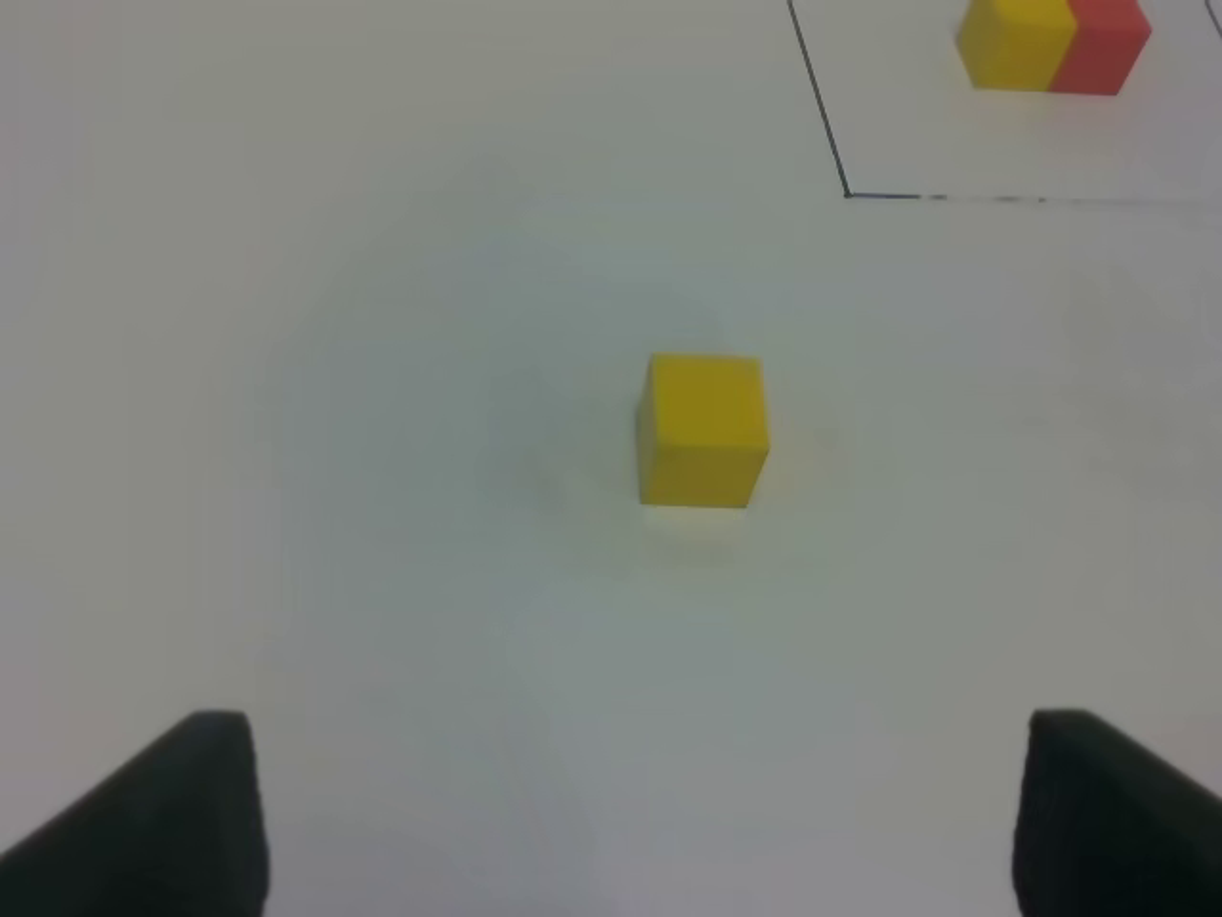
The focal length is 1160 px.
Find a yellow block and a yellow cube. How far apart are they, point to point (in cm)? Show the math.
Yellow block: pixel (1016, 42), depth ~ 56.6 cm
Yellow cube: pixel (701, 415), depth ~ 40.2 cm
Difference in the image plane ~ 24.7 cm
Depth difference = 56.6 - 40.2 = 16.4 cm
Straight-line distance = sqrt(difference in the image plane**2 + depth difference**2) = sqrt(24.7**2 + 16.4**2) = 29.6 cm
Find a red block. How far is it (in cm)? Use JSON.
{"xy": [1096, 37], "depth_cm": 56.1}
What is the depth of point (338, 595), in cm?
40.2
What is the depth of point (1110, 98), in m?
0.589
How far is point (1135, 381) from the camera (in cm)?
48.5
